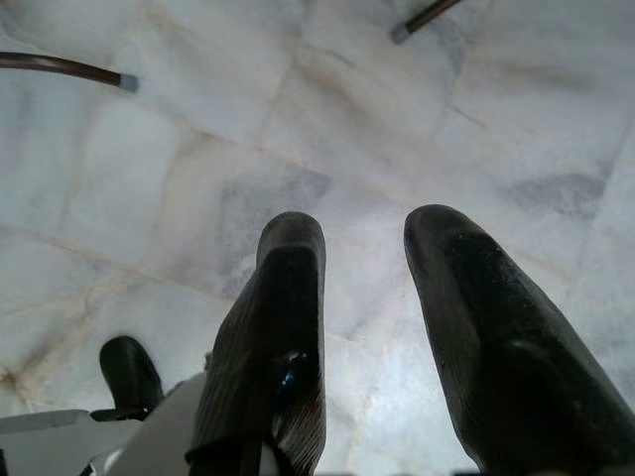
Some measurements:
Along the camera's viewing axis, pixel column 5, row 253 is 0.629 meters out.
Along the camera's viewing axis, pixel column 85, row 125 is 0.655 meters out.
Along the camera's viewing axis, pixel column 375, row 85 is 0.689 meters out.
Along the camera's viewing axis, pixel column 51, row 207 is 0.640 meters out.
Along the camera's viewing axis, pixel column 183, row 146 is 0.661 meters out.
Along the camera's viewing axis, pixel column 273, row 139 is 0.671 meters out.
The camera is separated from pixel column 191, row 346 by 0.635 meters.
